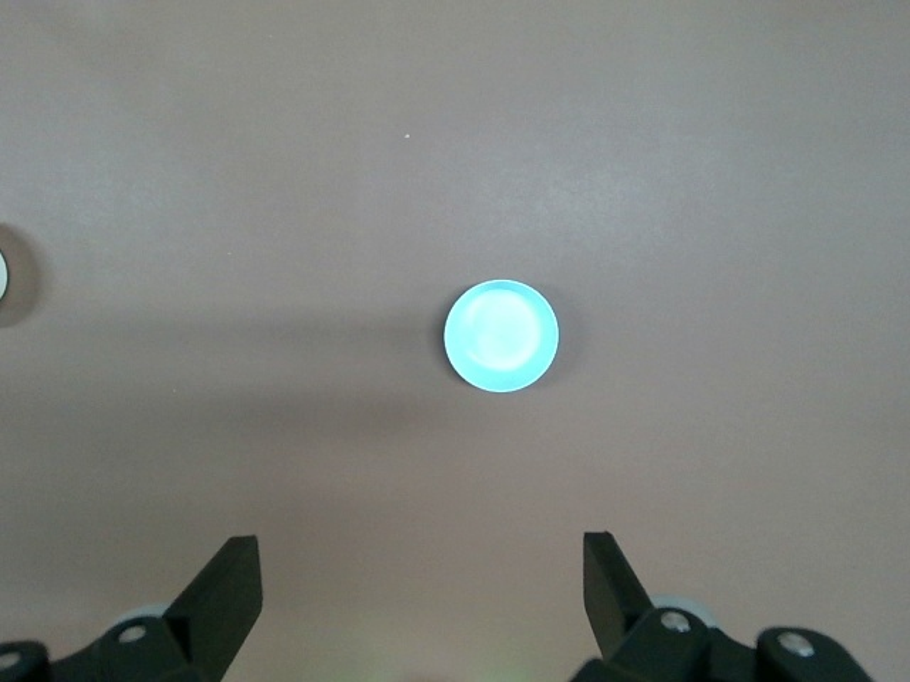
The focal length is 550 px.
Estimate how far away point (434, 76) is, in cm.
58.4
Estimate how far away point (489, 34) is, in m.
0.57
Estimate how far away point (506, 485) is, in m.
0.66
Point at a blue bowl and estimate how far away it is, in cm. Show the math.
Pixel: (499, 336)
Opposite edges: (444, 336), (559, 336)
Apparent span = 559 − 444 = 115 px
Real span ≈ 12.6 cm
Distance from the camera = focal length × real span / apparent span = 550 × 12.6 / 115 = 60.3 cm
